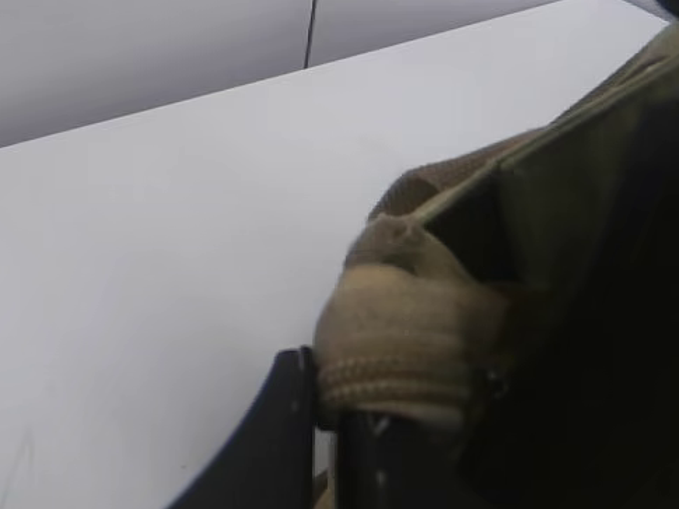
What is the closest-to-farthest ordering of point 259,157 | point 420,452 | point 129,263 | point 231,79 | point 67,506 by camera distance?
point 420,452, point 67,506, point 129,263, point 259,157, point 231,79

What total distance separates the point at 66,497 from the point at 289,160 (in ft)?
0.82

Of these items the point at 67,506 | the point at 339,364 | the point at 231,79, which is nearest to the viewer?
the point at 339,364

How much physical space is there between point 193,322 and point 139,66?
23.8 cm

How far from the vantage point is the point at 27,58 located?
17.03 inches

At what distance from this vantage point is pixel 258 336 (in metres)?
0.34

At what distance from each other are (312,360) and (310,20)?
1.688ft

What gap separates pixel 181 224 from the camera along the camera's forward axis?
0.39 m

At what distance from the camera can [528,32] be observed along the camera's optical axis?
2.150ft

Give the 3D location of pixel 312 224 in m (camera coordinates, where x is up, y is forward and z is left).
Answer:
(0.018, 0.410, 0.016)

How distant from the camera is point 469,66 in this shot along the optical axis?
0.59 m

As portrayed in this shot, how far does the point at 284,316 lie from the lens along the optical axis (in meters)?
0.35

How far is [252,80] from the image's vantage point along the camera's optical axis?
578 millimetres

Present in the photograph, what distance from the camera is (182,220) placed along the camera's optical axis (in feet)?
1.30

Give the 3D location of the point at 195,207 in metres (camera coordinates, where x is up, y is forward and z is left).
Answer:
(0.028, 0.406, 0.086)

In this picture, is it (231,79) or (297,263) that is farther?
(231,79)

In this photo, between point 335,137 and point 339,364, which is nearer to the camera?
point 339,364

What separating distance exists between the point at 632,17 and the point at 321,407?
2.434ft

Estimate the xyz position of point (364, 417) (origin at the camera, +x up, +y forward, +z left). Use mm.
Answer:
(-22, 95, -3)

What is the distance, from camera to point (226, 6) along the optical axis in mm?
512

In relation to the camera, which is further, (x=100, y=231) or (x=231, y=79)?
(x=231, y=79)

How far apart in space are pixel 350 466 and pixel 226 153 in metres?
0.38
